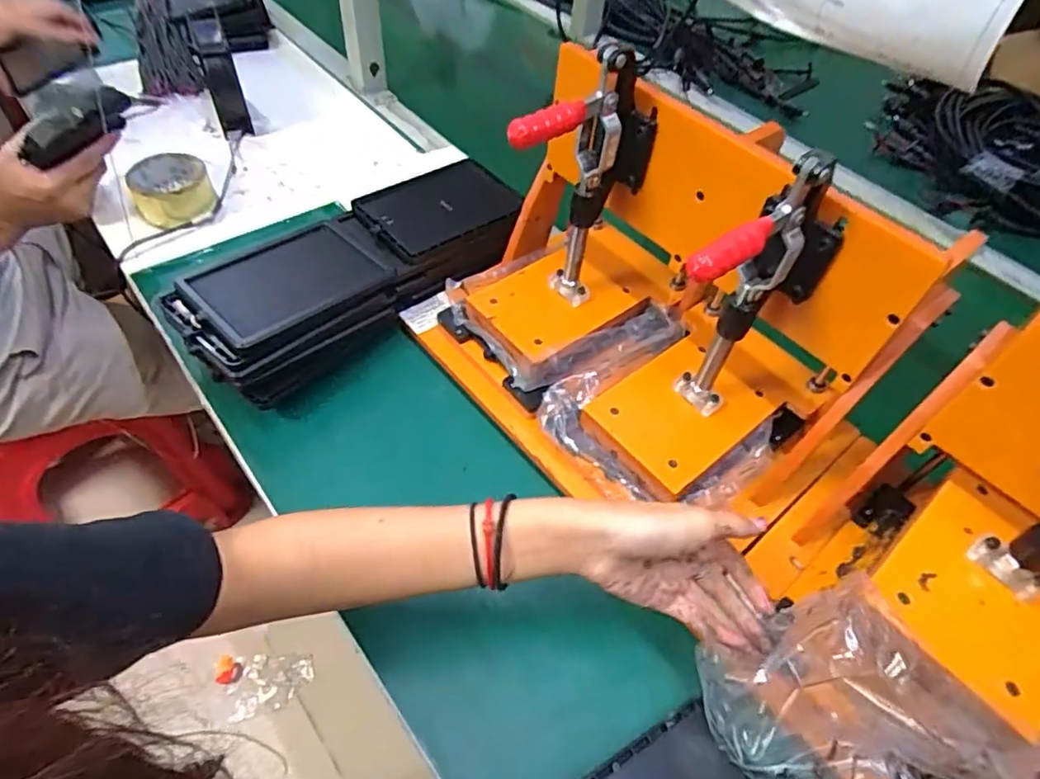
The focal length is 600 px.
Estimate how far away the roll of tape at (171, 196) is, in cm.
69.7
